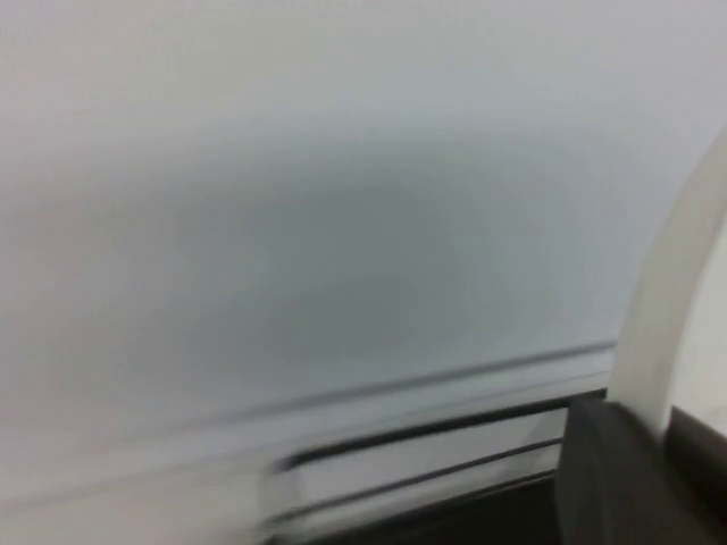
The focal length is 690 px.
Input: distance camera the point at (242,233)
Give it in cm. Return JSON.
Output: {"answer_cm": 35.0}
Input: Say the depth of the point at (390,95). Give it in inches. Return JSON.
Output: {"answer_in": 13.5}
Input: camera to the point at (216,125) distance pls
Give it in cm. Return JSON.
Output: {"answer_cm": 32.0}
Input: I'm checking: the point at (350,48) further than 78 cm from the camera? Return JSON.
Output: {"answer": false}
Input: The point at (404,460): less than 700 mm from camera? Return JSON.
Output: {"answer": true}
